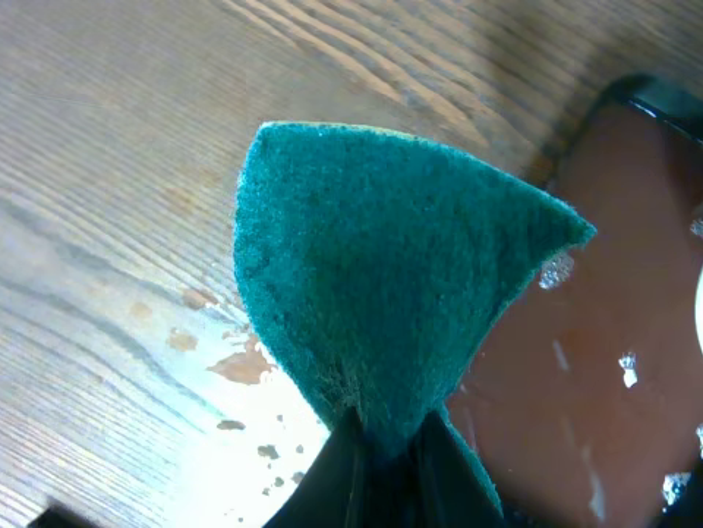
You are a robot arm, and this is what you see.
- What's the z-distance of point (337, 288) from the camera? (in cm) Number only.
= 9.2
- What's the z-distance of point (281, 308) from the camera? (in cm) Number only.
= 9.7
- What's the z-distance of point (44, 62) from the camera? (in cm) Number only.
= 34.1
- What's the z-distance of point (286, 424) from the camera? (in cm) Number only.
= 33.9
